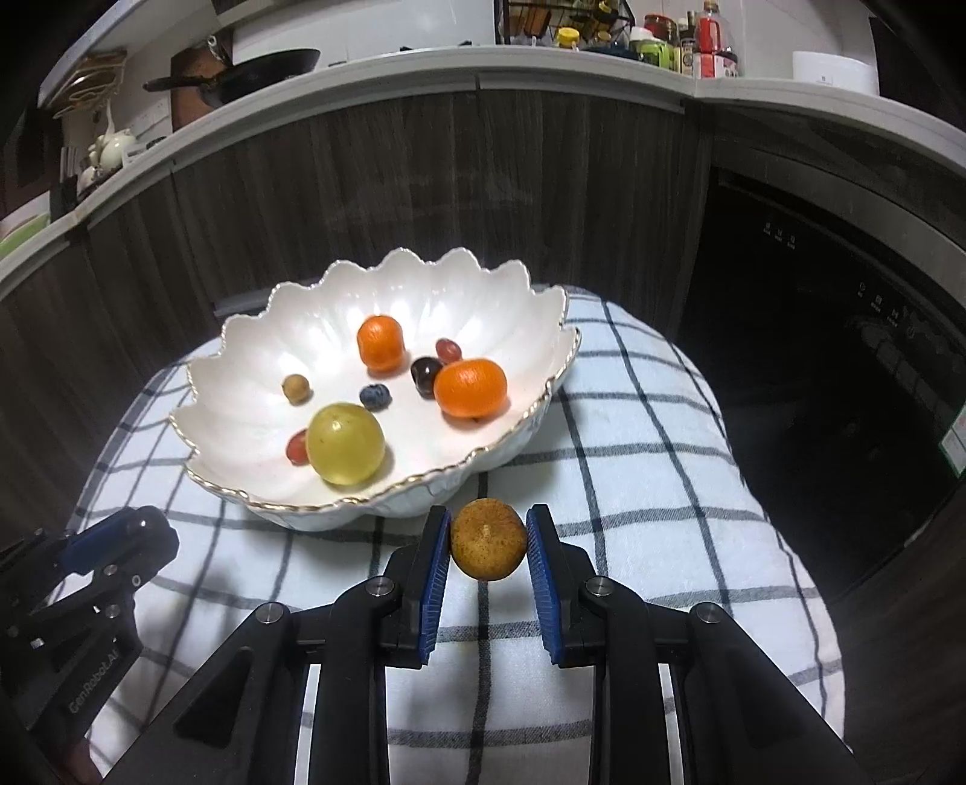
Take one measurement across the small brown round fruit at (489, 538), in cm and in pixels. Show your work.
Real span ≈ 2.7 cm
Edge pixels: (489, 497), (489, 581)
Span in the image = 581 - 497 = 84 px
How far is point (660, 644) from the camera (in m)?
0.062
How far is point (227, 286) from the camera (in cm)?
58.6
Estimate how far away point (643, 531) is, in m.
0.183
